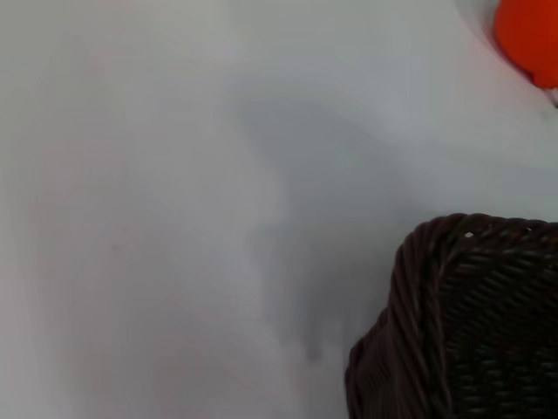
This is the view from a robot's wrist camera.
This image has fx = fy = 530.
Pixel (116, 63) closer than pixel (301, 400)?
=> no
depth of pixel (343, 314)
Measure in centimeters. Leave out the unit.
=> 29
Next, the distance between pixel (39, 73) and pixel (318, 222). Measure in centimeters. Leave out the unit.
=> 18
Looking at this photo, what's the depth of pixel (255, 263) in centimeters? Leave out the unit.
=> 29
is pixel (39, 73) closer than 16 cm to the camera
=> no
